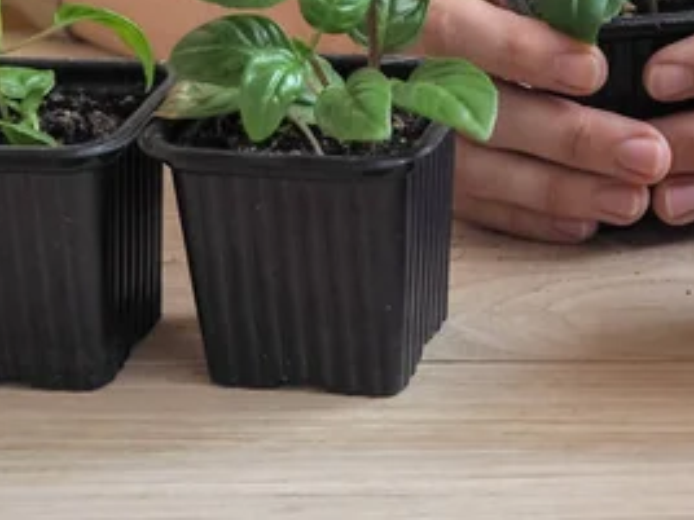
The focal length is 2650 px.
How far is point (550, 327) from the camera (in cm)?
85.5
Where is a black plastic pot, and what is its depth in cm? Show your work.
Pixel: (314, 260)
Edge pixels: (179, 218), (446, 298)
Apparent span = √((446 - 179)² + (298 - 218)²) = 279 px
Real span ≈ 8.5 cm
Depth = focal length × real span / apparent span = 2650 × 8.5 / 279 = 80.7 cm
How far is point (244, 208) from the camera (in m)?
0.799
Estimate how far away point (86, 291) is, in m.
0.810
